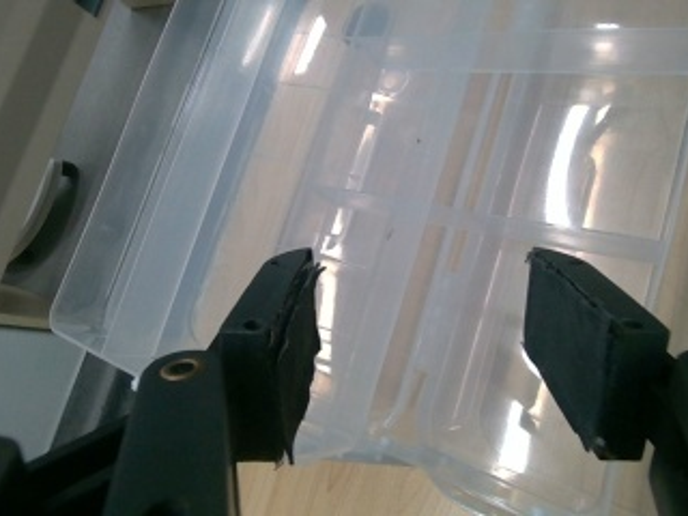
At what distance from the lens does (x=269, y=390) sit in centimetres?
7.6

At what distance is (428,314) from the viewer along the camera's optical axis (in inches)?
13.24

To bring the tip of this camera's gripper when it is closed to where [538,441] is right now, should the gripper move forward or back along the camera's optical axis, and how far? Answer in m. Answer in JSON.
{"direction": "forward", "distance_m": 0.168}

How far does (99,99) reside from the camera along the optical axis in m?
1.759

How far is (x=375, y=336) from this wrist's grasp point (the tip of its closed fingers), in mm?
246

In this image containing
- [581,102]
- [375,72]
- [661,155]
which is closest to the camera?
[661,155]

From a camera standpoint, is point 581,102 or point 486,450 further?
point 581,102

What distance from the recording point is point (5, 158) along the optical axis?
1135 millimetres

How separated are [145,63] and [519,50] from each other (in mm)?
1660

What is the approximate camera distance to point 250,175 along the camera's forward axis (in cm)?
45.9

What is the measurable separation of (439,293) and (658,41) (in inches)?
8.96

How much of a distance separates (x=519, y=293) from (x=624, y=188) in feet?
0.314

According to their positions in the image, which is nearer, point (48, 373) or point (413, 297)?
point (413, 297)

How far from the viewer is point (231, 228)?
0.453 meters

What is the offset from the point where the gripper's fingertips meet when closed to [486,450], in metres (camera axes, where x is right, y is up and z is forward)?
(0.075, -0.117, 0.182)

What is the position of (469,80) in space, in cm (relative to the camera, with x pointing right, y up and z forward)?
(10.1, 14.2, 36.7)

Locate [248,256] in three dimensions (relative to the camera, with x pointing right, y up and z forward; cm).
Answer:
(-8.7, 0.1, 43.4)

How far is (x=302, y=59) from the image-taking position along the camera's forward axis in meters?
0.464

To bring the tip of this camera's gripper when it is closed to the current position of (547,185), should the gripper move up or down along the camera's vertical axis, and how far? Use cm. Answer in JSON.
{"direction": "up", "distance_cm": 5.7}

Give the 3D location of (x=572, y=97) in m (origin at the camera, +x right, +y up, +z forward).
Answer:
(0.163, 0.114, 0.321)

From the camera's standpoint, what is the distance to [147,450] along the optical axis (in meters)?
0.056

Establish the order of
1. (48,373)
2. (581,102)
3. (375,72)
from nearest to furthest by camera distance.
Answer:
(581,102) → (375,72) → (48,373)

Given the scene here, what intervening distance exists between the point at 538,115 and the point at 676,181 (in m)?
0.103

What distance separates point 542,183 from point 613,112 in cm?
6.6

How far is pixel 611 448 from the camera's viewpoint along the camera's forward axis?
74mm

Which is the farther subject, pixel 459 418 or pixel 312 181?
pixel 312 181

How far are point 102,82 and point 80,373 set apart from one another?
1.082 m
